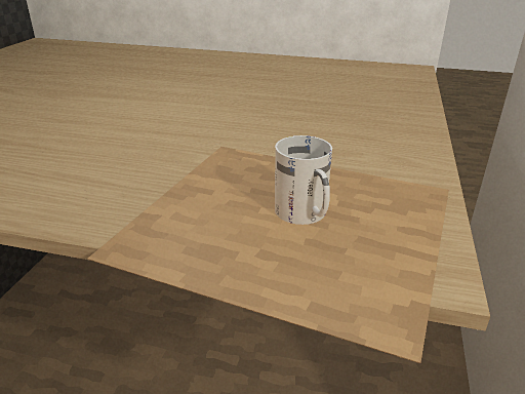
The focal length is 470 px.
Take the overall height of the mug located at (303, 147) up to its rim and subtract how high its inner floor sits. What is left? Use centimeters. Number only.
10.7
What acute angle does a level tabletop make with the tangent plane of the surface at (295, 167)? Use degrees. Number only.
90
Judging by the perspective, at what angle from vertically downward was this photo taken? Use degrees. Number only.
59
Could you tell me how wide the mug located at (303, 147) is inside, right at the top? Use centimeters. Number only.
8.3
